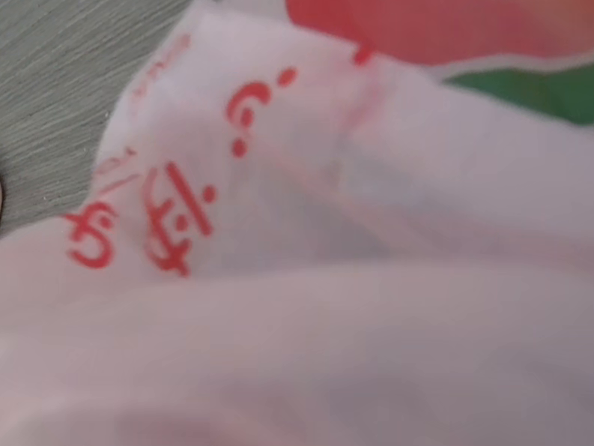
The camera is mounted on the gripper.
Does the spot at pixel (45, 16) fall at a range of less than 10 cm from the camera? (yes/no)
no
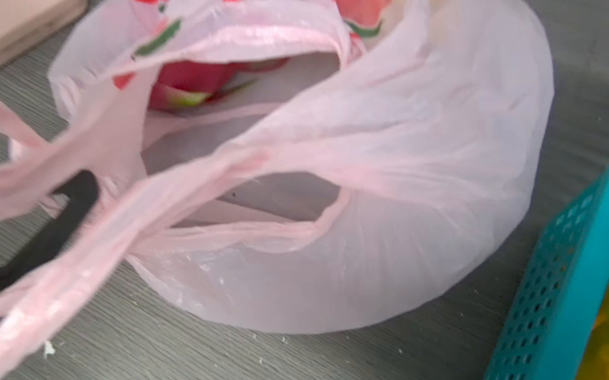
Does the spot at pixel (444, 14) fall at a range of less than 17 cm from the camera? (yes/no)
no
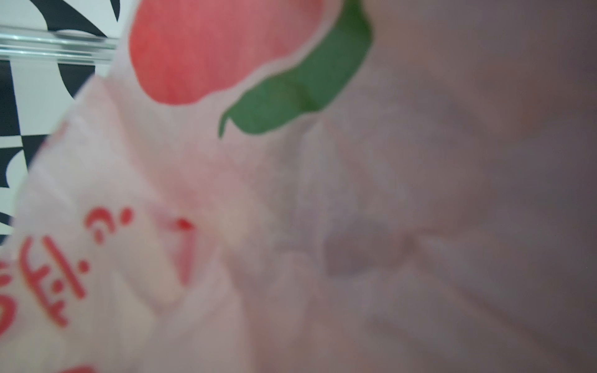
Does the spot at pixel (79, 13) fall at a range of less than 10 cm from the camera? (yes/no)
no
